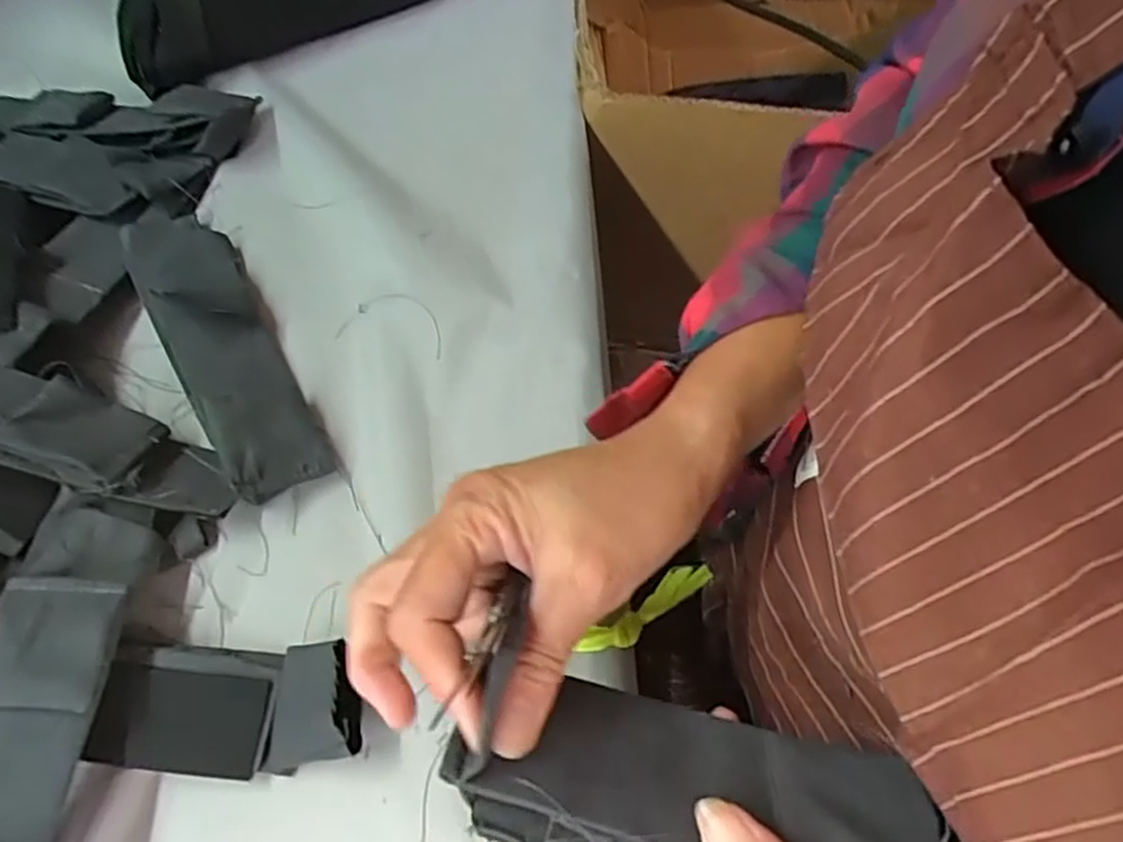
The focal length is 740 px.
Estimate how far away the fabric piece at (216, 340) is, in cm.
38.2
